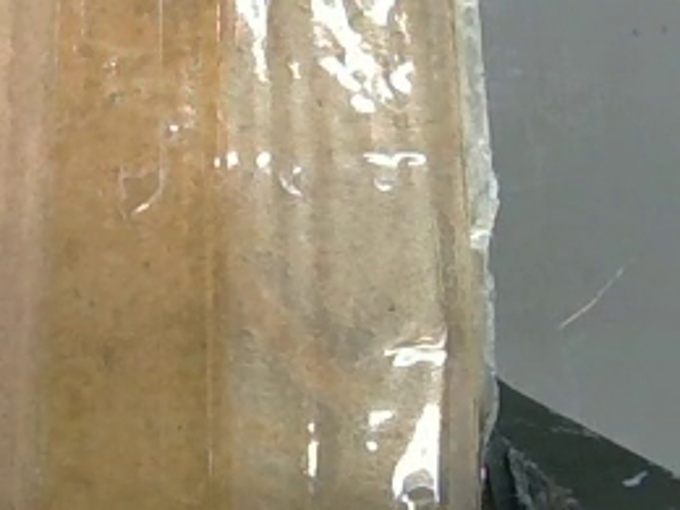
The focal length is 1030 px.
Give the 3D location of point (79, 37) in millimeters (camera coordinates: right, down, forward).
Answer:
(-26, -22, 99)

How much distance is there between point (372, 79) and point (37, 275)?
38mm

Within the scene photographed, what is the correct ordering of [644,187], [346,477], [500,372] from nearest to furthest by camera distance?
1. [346,477]
2. [500,372]
3. [644,187]

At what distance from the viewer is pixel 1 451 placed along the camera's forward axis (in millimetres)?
91

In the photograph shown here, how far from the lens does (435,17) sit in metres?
0.11

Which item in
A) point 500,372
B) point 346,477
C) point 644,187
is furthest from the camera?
point 644,187

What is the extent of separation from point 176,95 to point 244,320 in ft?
0.07

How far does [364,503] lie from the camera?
0.10m

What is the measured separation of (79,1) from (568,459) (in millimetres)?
63

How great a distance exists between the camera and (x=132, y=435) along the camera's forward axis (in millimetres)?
93

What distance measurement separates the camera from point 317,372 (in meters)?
0.10

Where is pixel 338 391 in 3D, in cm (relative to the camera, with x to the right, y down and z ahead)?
(0.0, 1.3, 9.7)

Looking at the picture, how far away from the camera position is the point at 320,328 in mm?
98

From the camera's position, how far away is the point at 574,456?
97mm

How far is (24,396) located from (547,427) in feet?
0.17

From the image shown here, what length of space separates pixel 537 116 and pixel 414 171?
22.8 centimetres

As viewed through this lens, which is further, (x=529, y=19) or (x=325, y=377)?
(x=529, y=19)

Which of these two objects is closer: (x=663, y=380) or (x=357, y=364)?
(x=357, y=364)

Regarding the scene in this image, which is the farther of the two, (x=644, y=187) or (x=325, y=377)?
(x=644, y=187)

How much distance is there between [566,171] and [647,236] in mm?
31

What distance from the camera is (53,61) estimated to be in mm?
98

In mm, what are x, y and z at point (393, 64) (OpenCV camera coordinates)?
(5, -19, 104)

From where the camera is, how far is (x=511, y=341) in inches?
12.07
